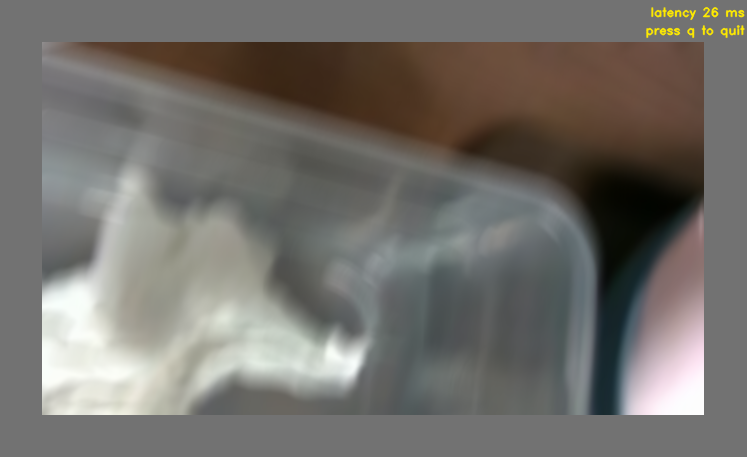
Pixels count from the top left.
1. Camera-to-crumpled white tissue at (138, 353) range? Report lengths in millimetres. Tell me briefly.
That's 160 millimeters.
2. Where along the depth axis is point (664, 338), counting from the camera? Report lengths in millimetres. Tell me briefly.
Close to 198 millimeters.
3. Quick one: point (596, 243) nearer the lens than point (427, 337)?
No
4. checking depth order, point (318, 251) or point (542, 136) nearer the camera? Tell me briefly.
Should be point (318, 251).
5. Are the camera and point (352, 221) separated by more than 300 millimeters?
No
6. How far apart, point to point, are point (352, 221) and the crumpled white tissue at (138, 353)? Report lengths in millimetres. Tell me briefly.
My estimate is 97 millimeters.
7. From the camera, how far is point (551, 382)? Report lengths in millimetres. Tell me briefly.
133 millimeters from the camera.
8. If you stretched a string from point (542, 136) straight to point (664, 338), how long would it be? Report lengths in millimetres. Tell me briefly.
About 115 millimeters apart.
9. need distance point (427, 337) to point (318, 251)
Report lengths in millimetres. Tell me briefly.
58 millimeters or so.
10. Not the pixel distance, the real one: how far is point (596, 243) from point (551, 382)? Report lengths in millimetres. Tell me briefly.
It comes to 158 millimeters.
